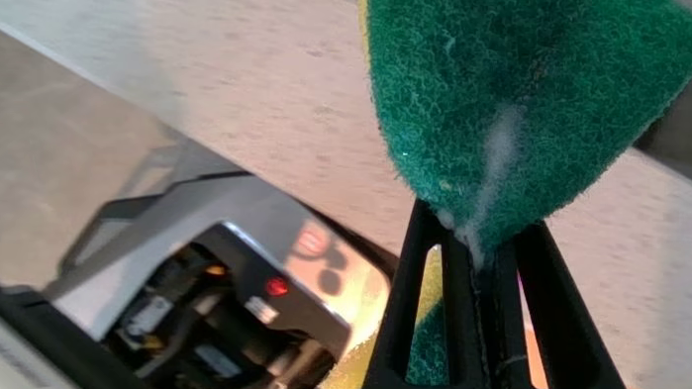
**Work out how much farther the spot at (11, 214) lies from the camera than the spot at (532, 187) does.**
approximately 50.4 inches

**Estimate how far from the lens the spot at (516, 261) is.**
approximately 4.3 inches

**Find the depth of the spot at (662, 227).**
approximately 11.5 inches

